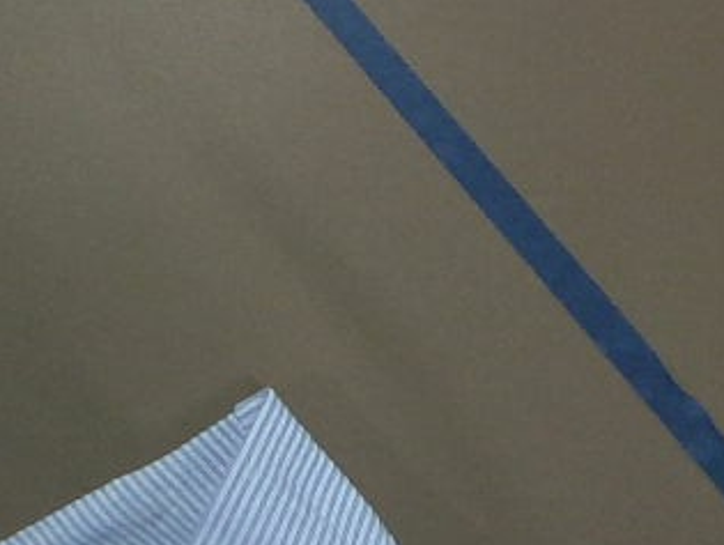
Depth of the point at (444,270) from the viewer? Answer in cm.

27.7cm

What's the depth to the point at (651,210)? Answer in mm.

281mm

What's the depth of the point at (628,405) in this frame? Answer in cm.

27.6cm

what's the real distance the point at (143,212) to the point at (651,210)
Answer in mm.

130mm

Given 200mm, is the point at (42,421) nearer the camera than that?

No

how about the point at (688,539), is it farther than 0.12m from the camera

Yes

